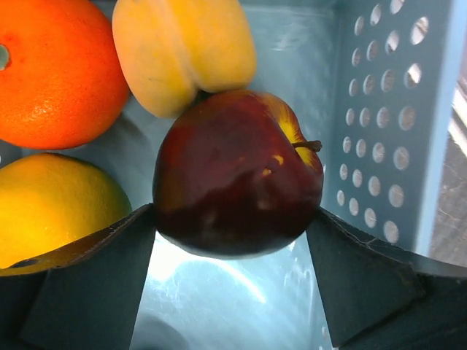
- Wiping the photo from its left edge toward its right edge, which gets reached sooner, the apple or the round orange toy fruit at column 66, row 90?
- the round orange toy fruit
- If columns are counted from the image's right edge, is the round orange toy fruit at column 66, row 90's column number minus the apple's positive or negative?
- positive
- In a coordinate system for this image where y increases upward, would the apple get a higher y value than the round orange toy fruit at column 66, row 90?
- no
